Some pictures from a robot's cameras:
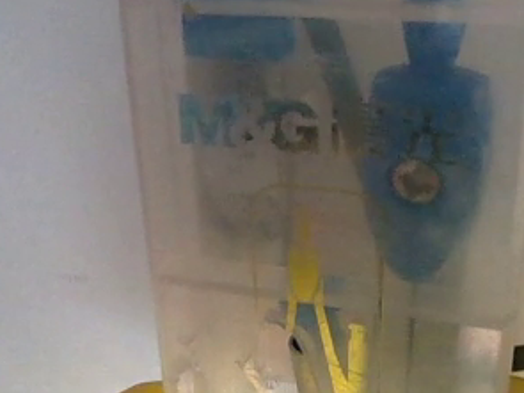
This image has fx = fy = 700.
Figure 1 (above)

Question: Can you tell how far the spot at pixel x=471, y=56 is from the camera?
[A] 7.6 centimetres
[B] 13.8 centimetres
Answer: A

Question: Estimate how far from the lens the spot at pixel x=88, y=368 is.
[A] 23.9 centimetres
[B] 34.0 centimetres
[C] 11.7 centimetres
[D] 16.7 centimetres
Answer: C

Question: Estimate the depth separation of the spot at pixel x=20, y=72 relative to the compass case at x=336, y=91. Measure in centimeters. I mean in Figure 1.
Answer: 2.1 centimetres

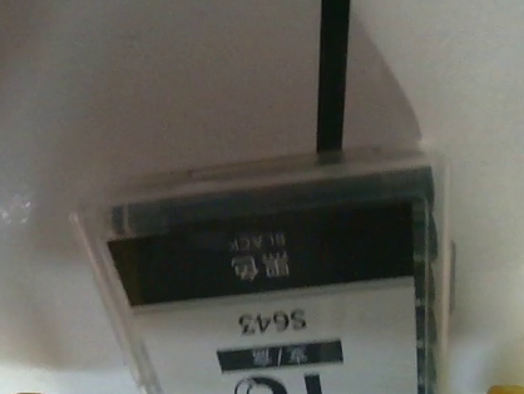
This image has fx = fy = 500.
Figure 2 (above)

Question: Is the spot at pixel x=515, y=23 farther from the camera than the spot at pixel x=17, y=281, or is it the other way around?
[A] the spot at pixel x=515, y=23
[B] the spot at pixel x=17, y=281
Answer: B

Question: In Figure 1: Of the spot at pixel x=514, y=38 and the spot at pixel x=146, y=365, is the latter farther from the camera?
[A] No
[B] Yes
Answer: B

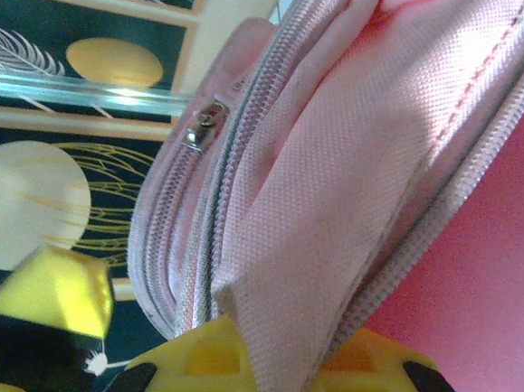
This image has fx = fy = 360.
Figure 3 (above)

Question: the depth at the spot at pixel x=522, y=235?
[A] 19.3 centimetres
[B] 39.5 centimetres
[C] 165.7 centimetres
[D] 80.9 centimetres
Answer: A

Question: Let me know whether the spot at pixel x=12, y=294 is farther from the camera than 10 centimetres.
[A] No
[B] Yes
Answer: B

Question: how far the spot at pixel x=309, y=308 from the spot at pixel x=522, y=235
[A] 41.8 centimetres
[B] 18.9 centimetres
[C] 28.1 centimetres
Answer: B

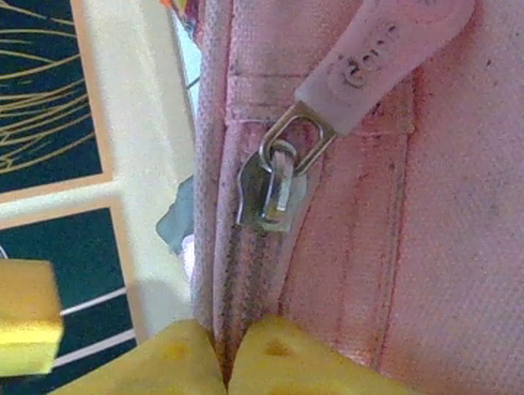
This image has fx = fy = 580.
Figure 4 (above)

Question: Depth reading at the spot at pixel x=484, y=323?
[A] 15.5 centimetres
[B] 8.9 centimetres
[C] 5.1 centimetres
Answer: B

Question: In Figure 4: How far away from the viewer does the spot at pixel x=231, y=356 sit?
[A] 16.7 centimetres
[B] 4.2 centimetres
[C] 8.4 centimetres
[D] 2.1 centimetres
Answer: C

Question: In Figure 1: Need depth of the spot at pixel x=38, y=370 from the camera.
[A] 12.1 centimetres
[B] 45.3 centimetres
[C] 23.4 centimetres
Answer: A

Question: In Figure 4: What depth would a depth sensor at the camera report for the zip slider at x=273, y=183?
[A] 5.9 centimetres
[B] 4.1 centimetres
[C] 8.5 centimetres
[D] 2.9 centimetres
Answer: C

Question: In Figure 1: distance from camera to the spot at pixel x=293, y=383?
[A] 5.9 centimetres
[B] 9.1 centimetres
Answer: B

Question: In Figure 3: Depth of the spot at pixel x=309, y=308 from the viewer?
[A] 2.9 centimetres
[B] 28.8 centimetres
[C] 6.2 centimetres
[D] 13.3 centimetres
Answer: C

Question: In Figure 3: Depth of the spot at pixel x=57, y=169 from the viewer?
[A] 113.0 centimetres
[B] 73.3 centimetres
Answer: B

